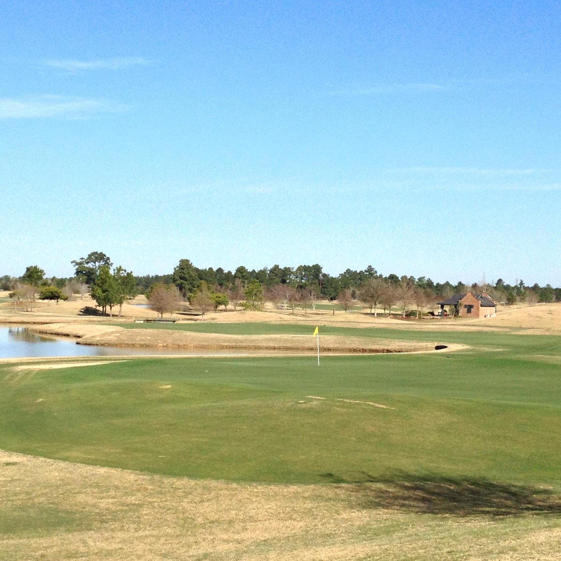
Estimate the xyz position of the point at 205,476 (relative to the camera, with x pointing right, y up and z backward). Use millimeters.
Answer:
(-1870, -4906, -18984)

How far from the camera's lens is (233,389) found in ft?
106

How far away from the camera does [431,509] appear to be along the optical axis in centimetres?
1609

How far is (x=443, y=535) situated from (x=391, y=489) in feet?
17.0

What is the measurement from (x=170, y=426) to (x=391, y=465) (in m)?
7.86

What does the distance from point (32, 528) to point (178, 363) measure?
31.8 m

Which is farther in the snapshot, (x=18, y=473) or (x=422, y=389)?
(x=422, y=389)

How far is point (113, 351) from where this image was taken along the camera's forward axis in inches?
2475

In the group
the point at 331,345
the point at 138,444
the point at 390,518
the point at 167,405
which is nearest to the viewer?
the point at 390,518

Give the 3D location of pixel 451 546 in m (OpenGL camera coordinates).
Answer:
(2.66, -4.14, -11.80)

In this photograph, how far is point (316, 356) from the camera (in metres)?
55.2

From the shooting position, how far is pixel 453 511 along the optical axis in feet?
51.7

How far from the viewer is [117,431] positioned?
24688 millimetres

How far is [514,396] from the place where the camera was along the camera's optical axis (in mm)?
32906

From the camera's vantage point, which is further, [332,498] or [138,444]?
[138,444]

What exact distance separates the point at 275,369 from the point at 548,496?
1088 inches

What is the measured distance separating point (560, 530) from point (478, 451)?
1033 cm

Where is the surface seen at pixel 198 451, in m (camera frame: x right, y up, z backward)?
(-2.33, -4.86, -21.47)

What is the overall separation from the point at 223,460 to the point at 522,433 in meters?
10.1

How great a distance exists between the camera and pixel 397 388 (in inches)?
1362

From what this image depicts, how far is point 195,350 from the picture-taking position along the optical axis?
65375 millimetres

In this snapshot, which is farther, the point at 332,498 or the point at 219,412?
the point at 219,412

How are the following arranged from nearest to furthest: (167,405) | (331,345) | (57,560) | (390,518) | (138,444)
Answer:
(57,560)
(390,518)
(138,444)
(167,405)
(331,345)
